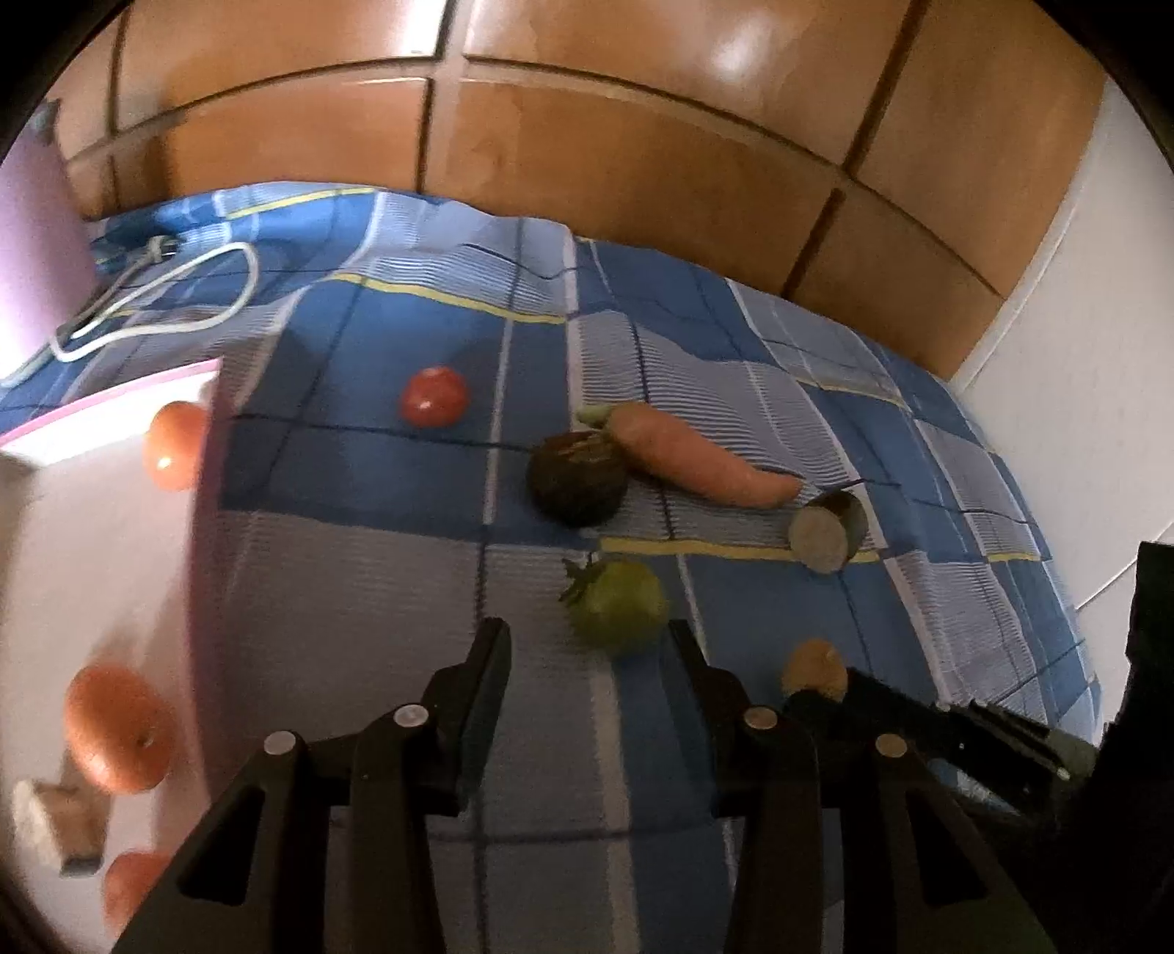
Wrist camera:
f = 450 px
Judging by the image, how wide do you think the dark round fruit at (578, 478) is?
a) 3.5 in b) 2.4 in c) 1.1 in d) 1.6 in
d
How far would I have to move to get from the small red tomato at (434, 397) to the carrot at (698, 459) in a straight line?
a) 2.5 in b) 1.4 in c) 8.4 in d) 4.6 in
d
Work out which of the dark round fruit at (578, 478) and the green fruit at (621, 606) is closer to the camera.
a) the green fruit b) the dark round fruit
a
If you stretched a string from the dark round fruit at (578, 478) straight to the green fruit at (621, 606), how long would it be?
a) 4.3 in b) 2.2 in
b
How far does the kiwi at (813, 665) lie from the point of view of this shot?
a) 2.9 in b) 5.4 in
b
